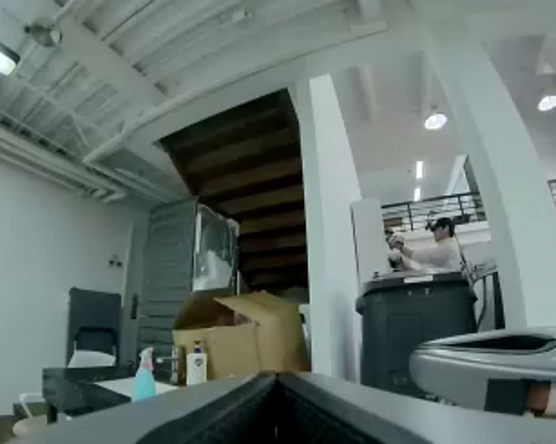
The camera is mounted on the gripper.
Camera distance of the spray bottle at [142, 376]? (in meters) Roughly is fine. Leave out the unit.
0.7

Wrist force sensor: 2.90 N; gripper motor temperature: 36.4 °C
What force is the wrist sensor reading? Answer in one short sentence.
The wrist force sensor reads 2.90 N.

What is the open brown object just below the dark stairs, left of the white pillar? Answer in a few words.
A cardboard box

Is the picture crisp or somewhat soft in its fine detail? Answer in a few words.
Somewhat soft and low-resolution

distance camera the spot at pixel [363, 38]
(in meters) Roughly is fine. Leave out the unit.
1.4

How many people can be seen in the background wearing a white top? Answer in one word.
One

